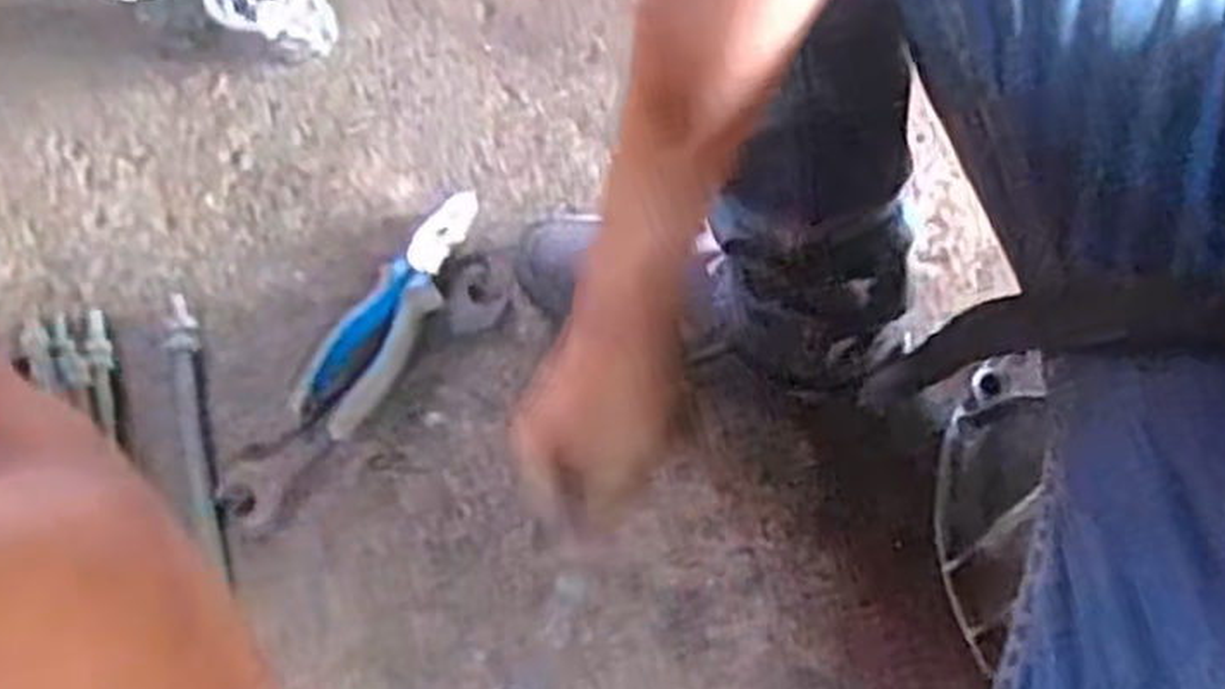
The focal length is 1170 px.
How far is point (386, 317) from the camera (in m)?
0.741
